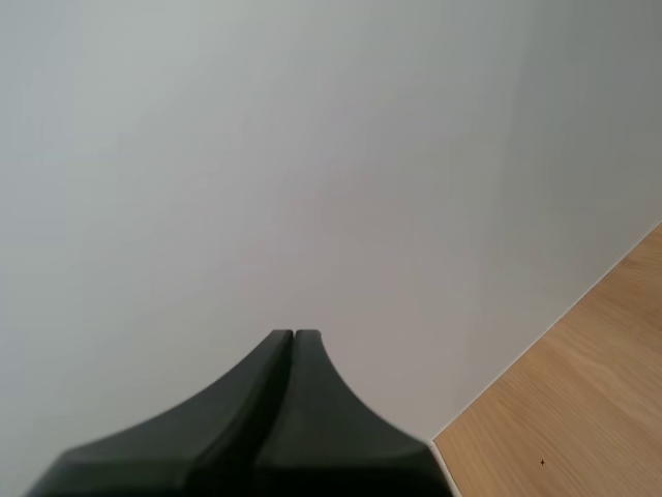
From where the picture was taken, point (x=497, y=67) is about 38 centimeters away.
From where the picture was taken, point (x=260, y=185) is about 37 centimeters away.
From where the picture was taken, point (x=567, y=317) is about 49 centimeters away.
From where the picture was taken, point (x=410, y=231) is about 42 centimeters away.
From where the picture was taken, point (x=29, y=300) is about 37 centimeters away.
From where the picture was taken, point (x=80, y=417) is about 43 centimeters away.
